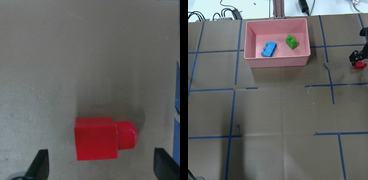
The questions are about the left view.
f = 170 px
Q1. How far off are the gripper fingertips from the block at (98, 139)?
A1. I'd put it at 20mm.

